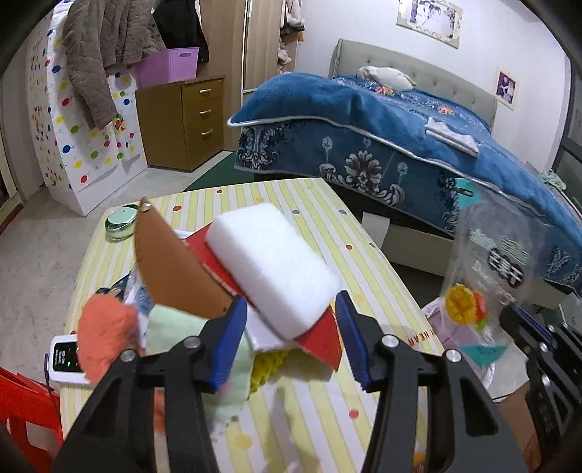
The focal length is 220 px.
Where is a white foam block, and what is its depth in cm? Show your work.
Location: (290, 285)
Edges: (227, 211), (318, 319)
Apparent size = sqrt((318 - 227)^2 + (319 - 211)^2) = 141 px
Actual size: about 10.0 cm
Depth = focal length * actual size / apparent size = 220 * 10.0 / 141 = 15.6 cm
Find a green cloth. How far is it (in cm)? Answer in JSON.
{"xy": [170, 326], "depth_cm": 13.0}
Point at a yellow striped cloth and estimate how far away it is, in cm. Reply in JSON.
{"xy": [302, 422], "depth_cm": 14.7}
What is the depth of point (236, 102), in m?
1.253
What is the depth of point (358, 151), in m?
0.468
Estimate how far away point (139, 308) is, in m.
0.152
